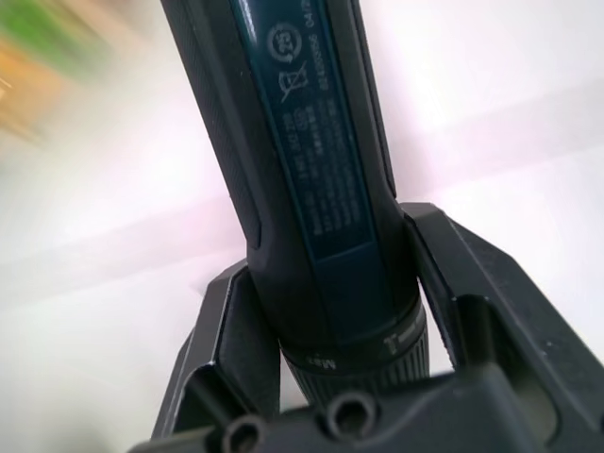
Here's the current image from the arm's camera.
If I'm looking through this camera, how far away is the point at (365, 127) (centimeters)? Roughly 6.4 cm.
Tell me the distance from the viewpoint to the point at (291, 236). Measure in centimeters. Roughly 6.6 cm.
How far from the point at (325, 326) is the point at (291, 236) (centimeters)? Roughly 2.1 cm.
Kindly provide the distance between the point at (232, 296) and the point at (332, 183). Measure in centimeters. Roughly 3.0 cm.
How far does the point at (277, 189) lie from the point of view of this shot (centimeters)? Roughly 6.3 cm.
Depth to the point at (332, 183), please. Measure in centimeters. Roughly 6.4 cm.
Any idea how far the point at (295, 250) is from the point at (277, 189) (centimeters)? Roughly 1.2 cm.
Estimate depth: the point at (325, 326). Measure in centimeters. Roughly 7.4 cm.
